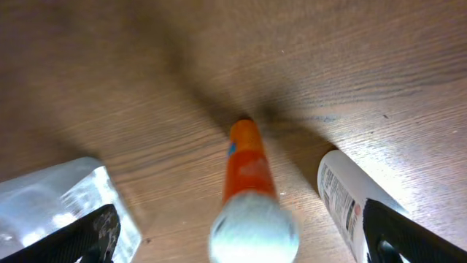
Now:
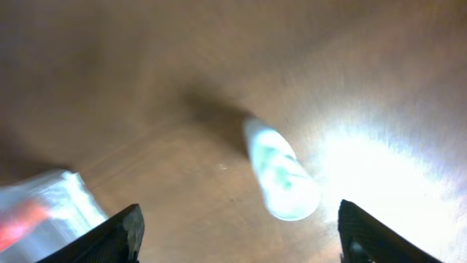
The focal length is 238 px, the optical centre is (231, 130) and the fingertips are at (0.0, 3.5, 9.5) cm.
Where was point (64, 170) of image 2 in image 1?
[92, 159]
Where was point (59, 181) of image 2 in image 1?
[88, 178]
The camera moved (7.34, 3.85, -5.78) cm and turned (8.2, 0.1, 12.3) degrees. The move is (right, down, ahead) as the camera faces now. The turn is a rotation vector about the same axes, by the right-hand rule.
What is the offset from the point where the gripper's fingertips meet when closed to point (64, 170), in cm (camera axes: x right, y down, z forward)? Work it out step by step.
In image 1: (92, 159)
Lens distortion: small
Corrected for the turn = (92, 159) rotated by (-8.2, -0.1, -12.3) degrees = (100, 225)
Shift in y = 225 - 170 = 55 px
Pixels from centre = 225 - 130 = 95 px
Depth = (focal length * move down - pixels from centre * move ahead) / shift = (238 * 3.85 - 95 * (-5.78)) / 55 = (916.3 - (-549.1)) / 55 = 1465.4 / 55 = 26.6 cm
Right of the camera ~ -18.9 cm
Down from the camera ~ 4.5 cm
From the fingertips = (right, down, depth) - fingertips = (-18.9, 4.5, 26.6) - (0.0, 3.5, 9.5) = (-18.9, 1.0, 17.1) cm
Between the fingers? no
